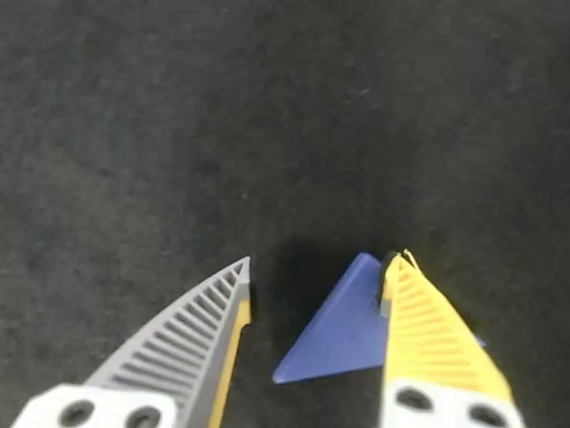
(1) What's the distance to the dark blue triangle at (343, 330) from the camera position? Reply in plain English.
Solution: The dark blue triangle at (343, 330) sits about 12.0 cm away.
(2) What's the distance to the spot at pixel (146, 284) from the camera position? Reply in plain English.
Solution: The spot at pixel (146, 284) sits about 11.5 cm away.
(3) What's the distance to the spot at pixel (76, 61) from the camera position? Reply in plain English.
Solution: The spot at pixel (76, 61) sits about 11.0 cm away.
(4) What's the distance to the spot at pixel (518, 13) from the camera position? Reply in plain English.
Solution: The spot at pixel (518, 13) sits about 11.1 cm away.
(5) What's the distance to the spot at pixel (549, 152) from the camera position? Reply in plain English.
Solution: The spot at pixel (549, 152) sits about 11.5 cm away.
